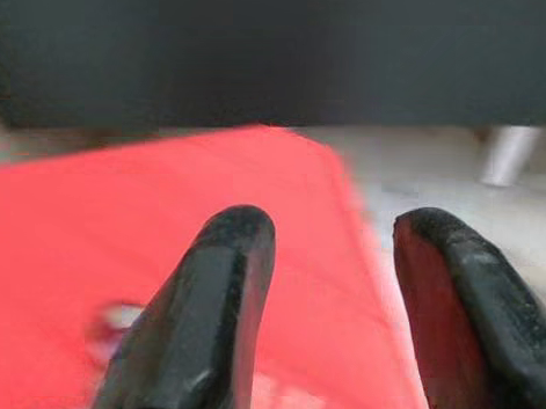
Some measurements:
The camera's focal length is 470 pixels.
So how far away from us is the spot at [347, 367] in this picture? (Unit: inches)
I'd estimate 8 in.
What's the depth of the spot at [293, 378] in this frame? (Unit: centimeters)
The depth is 20 cm.
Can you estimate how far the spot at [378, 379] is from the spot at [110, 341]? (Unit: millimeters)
That's roughly 122 mm.
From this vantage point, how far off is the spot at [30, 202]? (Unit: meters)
The spot at [30, 202] sits about 0.30 m away.
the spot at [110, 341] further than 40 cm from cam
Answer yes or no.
no
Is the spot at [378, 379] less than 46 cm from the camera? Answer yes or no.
yes
